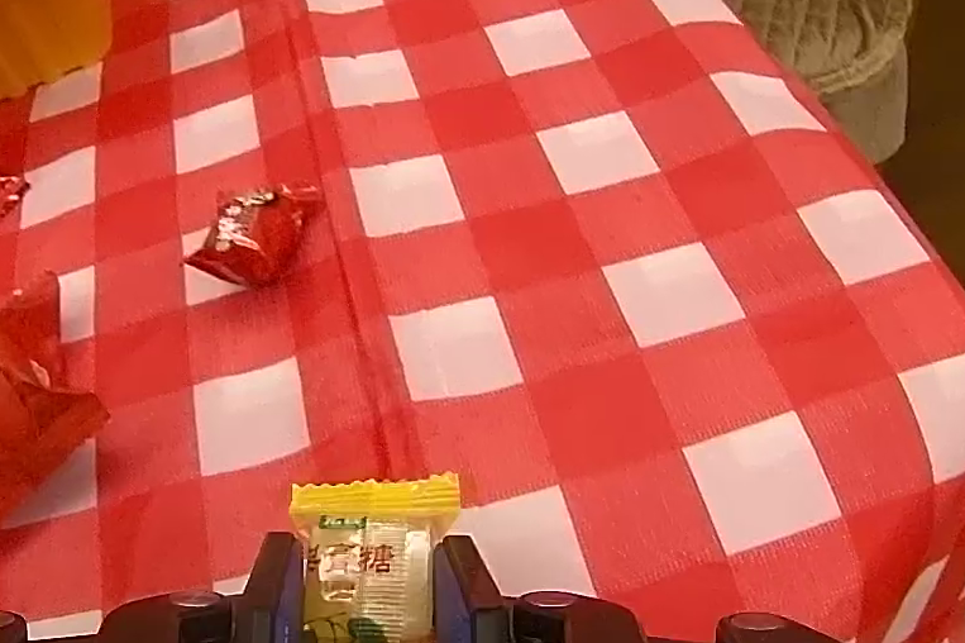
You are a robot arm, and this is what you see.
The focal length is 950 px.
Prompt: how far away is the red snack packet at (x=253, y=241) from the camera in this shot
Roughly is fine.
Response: Approximately 24 centimeters.

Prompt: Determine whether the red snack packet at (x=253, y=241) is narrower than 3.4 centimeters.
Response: yes

